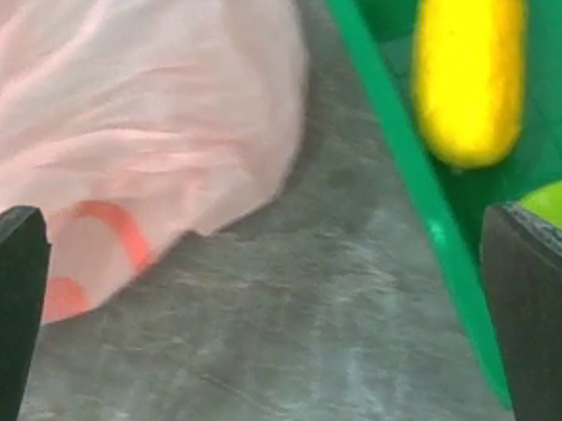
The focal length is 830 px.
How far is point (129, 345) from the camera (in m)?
0.380
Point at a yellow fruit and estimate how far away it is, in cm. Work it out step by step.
Location: (470, 52)
Edge pixels: (414, 54), (524, 54)
Size in the image = 524 - 414 = 110 px
True size ≈ 4.7 cm
Depth = focal length · true size / size in the image = 830 · 4.7 / 110 = 35.5 cm
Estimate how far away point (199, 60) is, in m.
0.327
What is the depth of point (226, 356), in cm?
36.8
